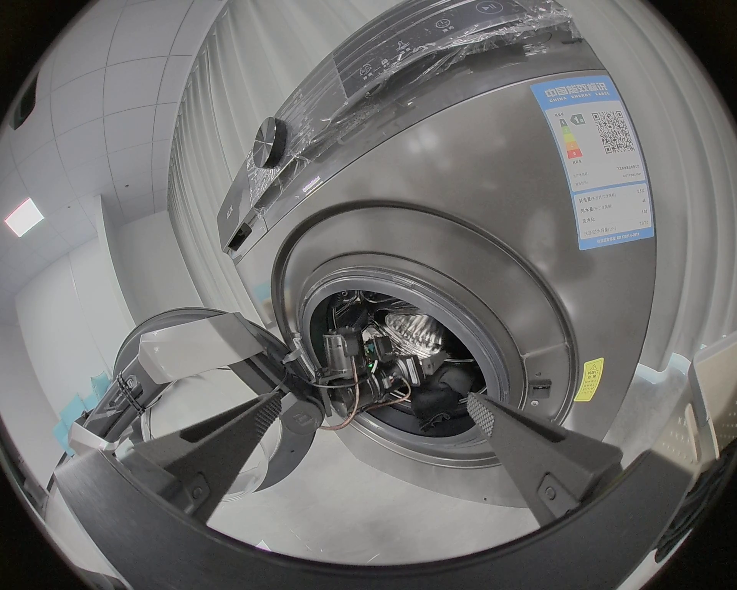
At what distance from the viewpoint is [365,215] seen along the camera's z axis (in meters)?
0.174

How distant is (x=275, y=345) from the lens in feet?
1.169

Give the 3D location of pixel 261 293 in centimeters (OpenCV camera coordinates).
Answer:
(-21.0, -0.3, 36.3)

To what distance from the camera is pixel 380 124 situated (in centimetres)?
12.2

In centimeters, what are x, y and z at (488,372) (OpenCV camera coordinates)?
(12.0, 7.9, 17.5)

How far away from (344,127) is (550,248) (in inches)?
7.10

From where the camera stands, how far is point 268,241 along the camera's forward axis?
266 mm

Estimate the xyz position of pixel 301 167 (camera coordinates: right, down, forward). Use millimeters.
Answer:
(-68, -129, 175)

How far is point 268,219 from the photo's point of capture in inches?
9.55

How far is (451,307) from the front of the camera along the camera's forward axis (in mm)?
169

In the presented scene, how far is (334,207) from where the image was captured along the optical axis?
0.603 ft

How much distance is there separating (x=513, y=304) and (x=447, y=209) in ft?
0.301

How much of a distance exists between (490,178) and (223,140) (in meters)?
1.474

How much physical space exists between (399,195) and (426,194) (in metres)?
0.022

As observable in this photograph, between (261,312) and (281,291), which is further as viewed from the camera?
(261,312)

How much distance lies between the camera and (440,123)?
10.4 centimetres

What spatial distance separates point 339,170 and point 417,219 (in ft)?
0.271

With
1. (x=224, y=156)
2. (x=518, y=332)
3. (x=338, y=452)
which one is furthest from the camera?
(x=224, y=156)

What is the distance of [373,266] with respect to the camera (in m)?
0.203

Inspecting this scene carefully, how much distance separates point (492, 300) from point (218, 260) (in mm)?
2128

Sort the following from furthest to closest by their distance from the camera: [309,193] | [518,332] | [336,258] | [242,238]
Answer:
[242,238] → [336,258] → [309,193] → [518,332]

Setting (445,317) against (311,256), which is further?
(311,256)

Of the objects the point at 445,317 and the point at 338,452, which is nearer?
the point at 445,317
